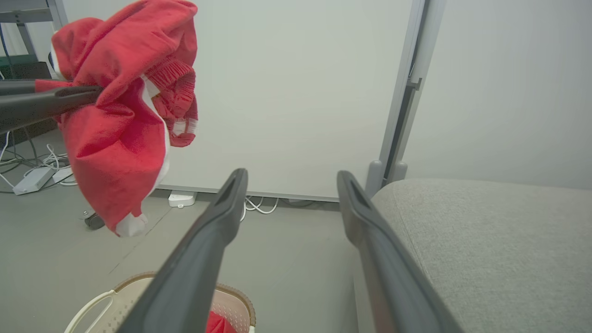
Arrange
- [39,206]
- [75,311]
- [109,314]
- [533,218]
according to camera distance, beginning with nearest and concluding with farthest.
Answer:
[533,218] < [109,314] < [75,311] < [39,206]

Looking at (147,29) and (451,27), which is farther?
(451,27)

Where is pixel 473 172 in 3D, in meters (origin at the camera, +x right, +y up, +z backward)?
(0.587, -0.025, -0.723)

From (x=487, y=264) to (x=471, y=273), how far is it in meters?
0.025

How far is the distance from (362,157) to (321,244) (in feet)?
1.035

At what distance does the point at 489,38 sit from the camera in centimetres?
54.2

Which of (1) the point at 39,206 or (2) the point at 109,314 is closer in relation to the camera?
(2) the point at 109,314

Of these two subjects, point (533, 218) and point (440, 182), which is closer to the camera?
point (533, 218)

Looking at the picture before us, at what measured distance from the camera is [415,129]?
2.225 feet

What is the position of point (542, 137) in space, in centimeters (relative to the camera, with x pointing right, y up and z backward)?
(74.7, 8.2, -63.9)

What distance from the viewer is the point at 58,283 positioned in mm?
586

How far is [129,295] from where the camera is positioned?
1.444 feet

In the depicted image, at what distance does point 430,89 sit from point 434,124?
0.348ft

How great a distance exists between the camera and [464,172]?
28.60 inches

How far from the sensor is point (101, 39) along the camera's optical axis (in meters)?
0.152

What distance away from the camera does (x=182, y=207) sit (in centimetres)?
88.0

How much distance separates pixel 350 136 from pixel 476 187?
368 millimetres

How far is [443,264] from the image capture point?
0.265 meters

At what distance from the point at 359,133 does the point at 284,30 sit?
362mm

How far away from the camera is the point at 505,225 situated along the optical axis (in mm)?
301

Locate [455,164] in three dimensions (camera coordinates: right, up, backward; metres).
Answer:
(0.520, 0.000, -0.716)

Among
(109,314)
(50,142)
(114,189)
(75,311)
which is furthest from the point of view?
(50,142)

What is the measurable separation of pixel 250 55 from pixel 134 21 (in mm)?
515
